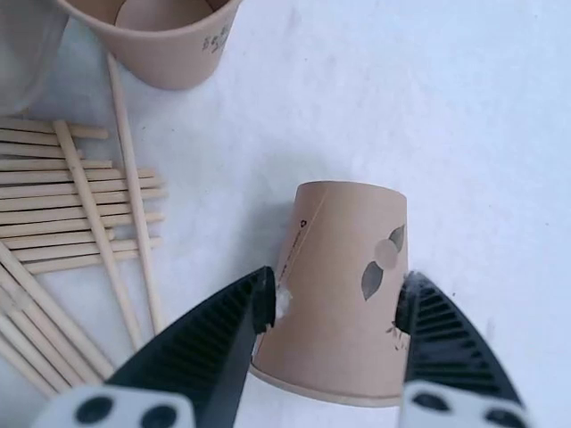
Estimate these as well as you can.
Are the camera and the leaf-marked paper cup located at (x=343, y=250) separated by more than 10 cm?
Yes
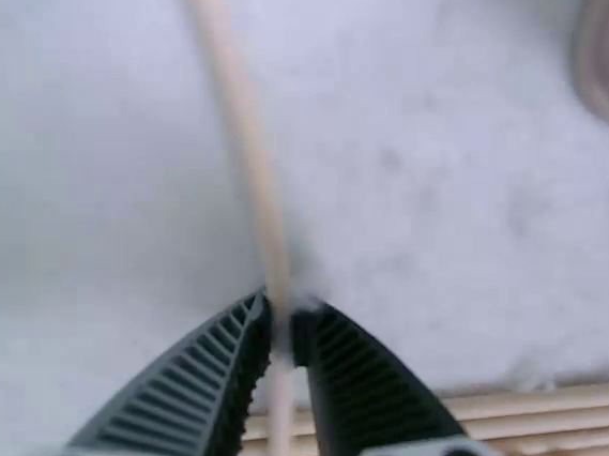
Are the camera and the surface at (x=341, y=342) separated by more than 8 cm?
Yes
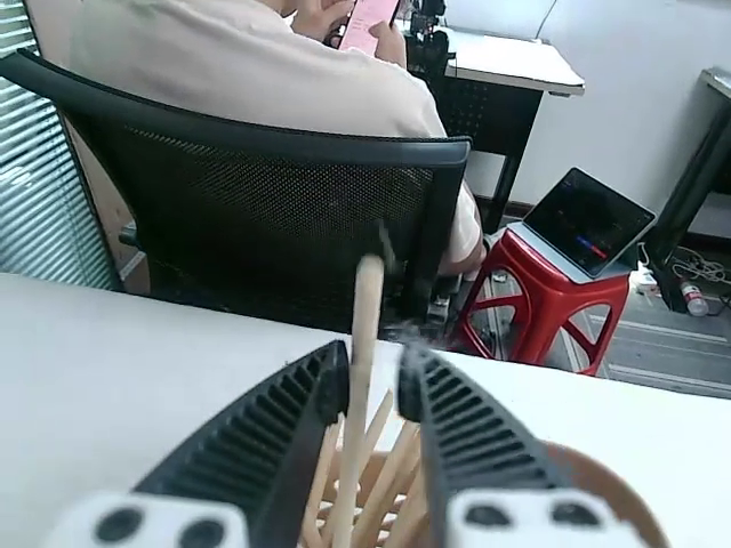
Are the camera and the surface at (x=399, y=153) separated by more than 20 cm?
Yes
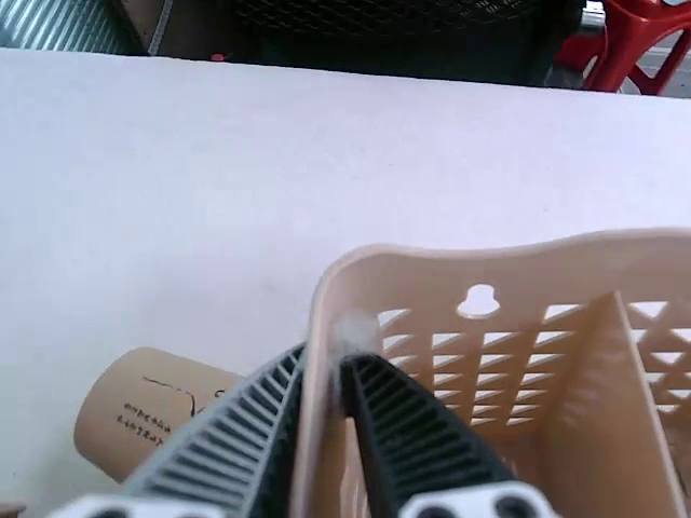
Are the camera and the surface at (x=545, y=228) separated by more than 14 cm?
Yes
